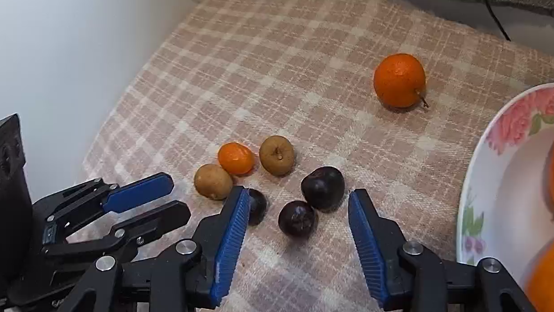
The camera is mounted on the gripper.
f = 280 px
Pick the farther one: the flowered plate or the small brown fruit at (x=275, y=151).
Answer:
the small brown fruit
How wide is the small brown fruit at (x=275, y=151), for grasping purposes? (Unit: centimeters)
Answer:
2.4 cm
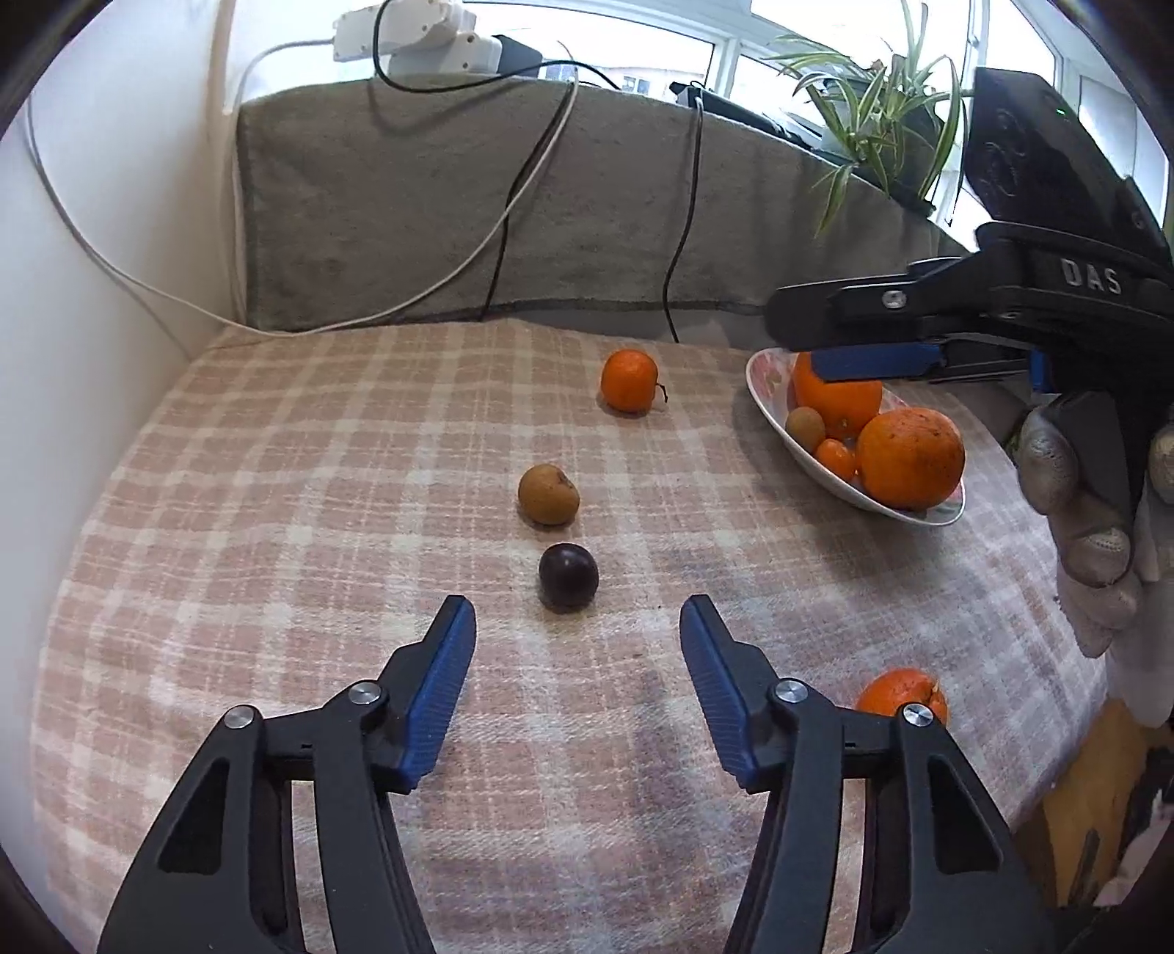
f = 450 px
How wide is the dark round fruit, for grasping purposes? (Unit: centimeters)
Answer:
2.2 cm
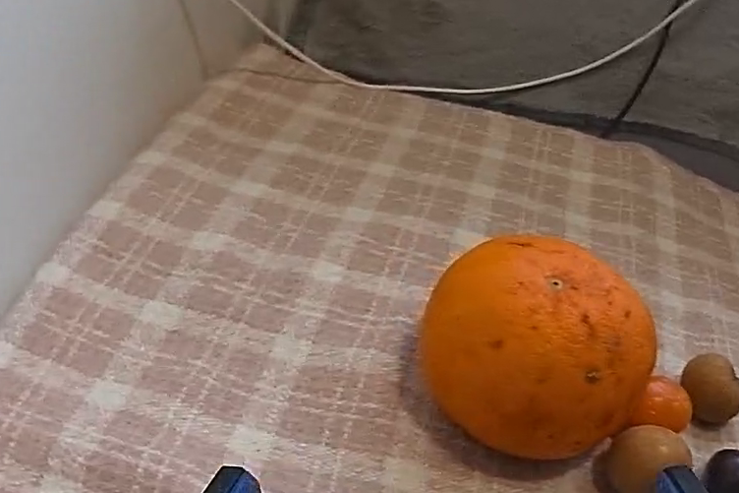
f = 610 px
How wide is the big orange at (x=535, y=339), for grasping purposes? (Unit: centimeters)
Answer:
6.9 cm
